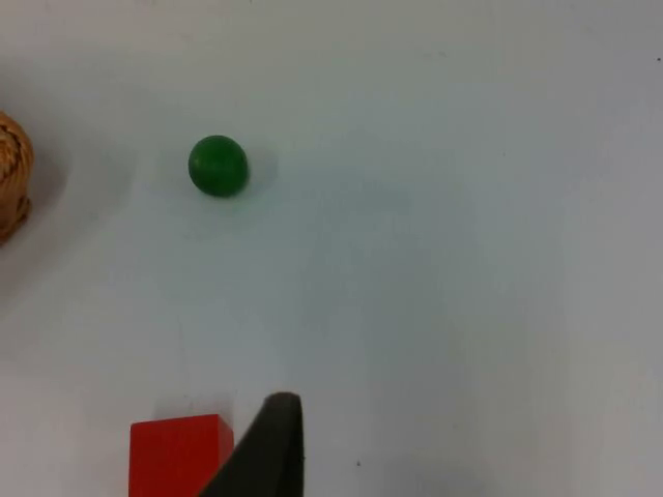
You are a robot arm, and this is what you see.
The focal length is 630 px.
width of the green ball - 4 cm
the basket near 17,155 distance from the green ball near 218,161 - 13 cm
